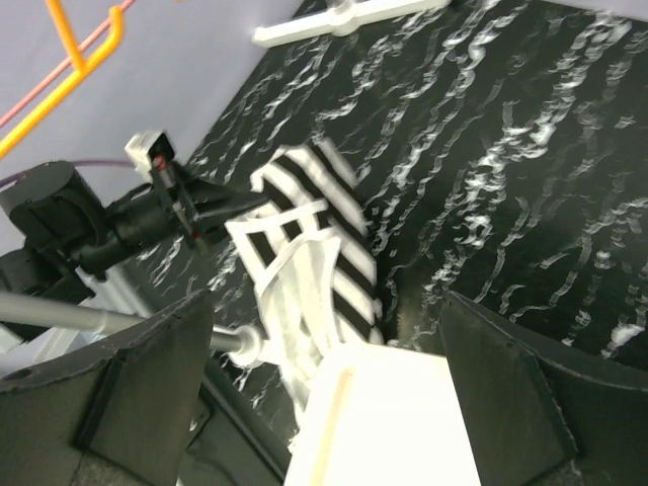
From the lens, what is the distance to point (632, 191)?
0.44 metres

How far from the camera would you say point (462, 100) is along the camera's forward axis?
0.56 metres

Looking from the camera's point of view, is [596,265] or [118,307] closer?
[596,265]

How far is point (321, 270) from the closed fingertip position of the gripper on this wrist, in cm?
30.7

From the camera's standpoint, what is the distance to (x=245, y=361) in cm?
56.2

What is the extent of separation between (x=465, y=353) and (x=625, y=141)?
1.563ft

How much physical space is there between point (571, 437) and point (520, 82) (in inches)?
22.43

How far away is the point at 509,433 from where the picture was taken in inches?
3.56

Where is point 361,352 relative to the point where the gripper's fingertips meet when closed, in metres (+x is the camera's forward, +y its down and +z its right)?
(0.109, 0.049, 0.024)

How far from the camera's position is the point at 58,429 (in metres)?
0.07

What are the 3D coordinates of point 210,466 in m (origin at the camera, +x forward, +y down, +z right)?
(0.558, 0.311, -0.167)

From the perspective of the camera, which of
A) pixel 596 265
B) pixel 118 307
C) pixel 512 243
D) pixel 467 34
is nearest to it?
pixel 596 265

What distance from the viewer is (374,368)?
0.25 m

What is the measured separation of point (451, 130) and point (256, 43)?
0.44 m

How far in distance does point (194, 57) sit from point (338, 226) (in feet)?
1.50

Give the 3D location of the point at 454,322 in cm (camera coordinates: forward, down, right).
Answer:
(13.1, 2.5, 4.2)

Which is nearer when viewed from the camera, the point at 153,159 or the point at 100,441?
the point at 100,441

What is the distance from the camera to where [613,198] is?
1.453 ft

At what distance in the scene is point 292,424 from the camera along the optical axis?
20.80 inches

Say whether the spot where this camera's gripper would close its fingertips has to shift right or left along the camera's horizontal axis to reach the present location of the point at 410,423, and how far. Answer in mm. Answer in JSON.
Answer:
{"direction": "right", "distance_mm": 51}

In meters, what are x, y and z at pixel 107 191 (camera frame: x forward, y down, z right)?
(0.712, -0.100, -0.398)

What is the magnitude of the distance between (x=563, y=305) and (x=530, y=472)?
1.360ft

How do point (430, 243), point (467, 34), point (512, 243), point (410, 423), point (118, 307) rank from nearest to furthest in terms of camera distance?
1. point (410, 423)
2. point (512, 243)
3. point (430, 243)
4. point (467, 34)
5. point (118, 307)

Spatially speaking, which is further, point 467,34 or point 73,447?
point 467,34

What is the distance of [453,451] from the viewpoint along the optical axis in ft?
0.72

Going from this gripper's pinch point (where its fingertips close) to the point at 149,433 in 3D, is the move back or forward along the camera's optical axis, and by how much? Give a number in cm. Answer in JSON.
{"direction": "back", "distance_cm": 5.2}

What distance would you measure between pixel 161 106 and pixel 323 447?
660 mm
